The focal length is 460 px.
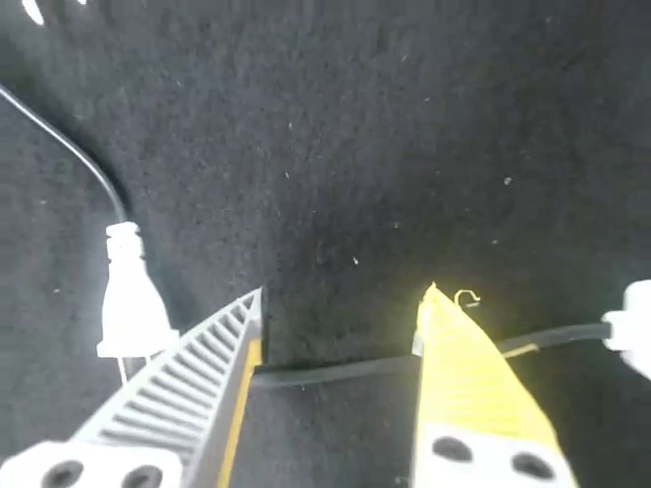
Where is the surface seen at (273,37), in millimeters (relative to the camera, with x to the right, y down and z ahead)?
(-12, -58, 135)

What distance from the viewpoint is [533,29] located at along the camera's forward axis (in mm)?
134

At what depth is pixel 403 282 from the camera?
145 mm

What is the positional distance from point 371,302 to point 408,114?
59 mm

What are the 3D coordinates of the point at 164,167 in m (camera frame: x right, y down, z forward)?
(-0.045, -0.021, 0.141)

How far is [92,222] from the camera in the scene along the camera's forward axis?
0.143 metres

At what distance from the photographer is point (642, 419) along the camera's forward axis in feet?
0.493

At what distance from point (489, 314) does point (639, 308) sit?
0.146ft

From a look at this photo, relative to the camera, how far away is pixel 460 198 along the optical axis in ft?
0.463

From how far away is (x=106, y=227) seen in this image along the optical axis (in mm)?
143

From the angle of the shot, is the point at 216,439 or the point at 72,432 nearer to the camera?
the point at 216,439

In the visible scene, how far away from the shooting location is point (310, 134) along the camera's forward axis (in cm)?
13.9

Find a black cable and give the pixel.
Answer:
[336,371]

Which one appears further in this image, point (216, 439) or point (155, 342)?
point (155, 342)

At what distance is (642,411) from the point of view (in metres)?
0.150

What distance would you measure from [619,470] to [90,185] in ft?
0.638

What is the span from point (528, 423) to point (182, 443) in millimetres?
58
